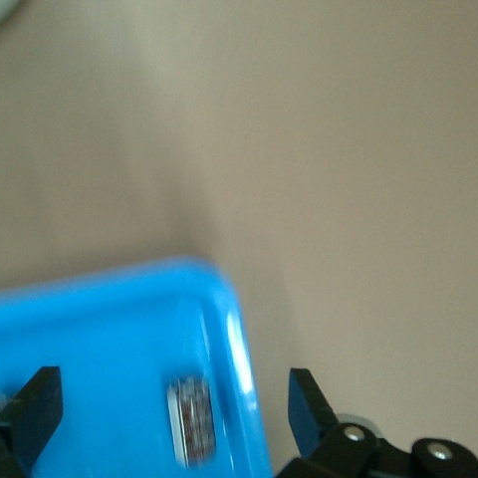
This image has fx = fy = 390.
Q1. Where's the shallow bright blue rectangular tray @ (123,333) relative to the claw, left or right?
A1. left

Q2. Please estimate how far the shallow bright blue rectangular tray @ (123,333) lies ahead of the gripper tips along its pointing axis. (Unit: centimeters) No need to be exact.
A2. 11 centimeters

